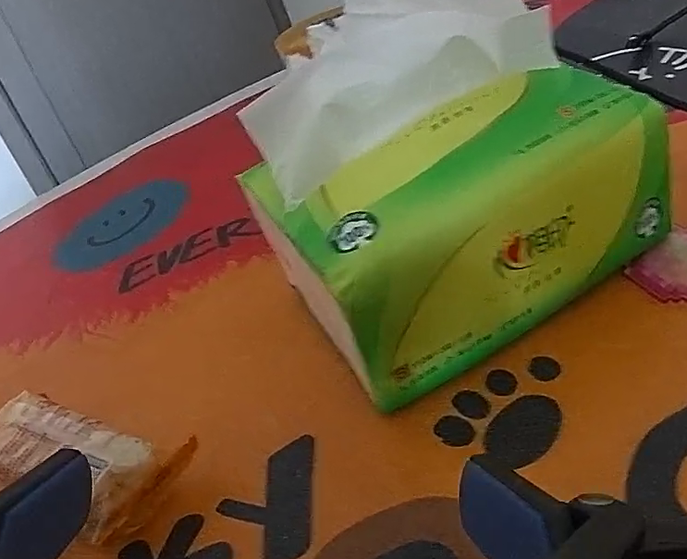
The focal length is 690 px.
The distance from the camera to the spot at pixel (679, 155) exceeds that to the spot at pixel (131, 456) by 7 centimetres.
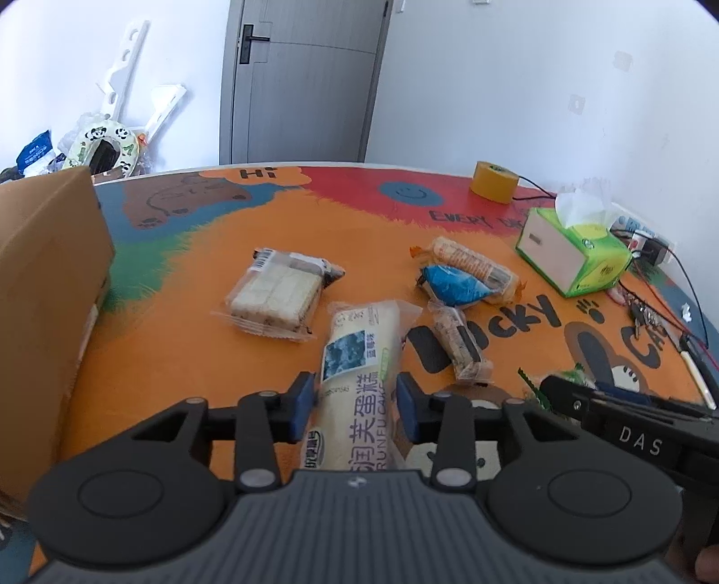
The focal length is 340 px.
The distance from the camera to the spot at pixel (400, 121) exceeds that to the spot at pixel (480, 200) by 97 centimetres.
